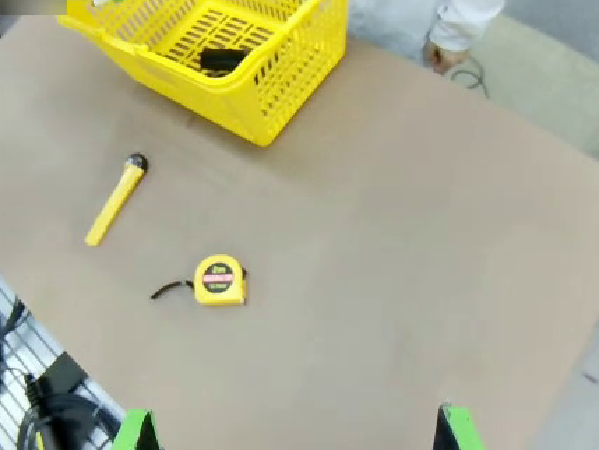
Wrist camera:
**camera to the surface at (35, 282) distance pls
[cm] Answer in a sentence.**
The surface at (35, 282) is at a depth of 66.4 centimetres.

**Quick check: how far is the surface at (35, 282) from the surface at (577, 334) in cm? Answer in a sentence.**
A string stretched from the surface at (35, 282) to the surface at (577, 334) would measure 71.2 centimetres.

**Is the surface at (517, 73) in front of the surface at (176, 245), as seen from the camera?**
Nope

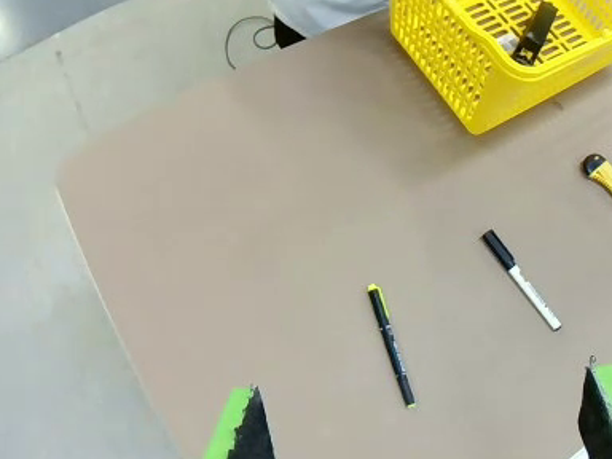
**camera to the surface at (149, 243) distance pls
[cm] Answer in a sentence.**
The surface at (149, 243) is at a depth of 61.6 centimetres.

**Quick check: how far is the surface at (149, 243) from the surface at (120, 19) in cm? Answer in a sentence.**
A string stretched from the surface at (149, 243) to the surface at (120, 19) would measure 147.3 centimetres.

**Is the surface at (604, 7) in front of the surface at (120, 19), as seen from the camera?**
Yep

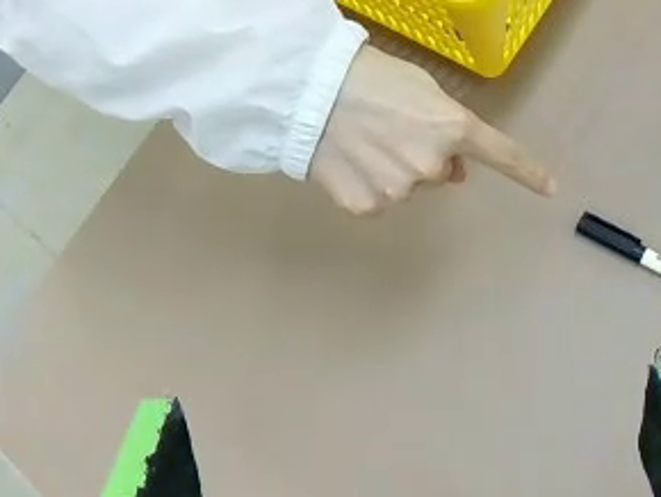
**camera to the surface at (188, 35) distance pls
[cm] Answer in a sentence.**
The surface at (188, 35) is at a depth of 40.8 centimetres.

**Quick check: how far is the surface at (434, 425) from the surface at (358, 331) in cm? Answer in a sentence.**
A string stretched from the surface at (434, 425) to the surface at (358, 331) would measure 8.5 centimetres.

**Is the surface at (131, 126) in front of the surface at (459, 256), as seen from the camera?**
Nope

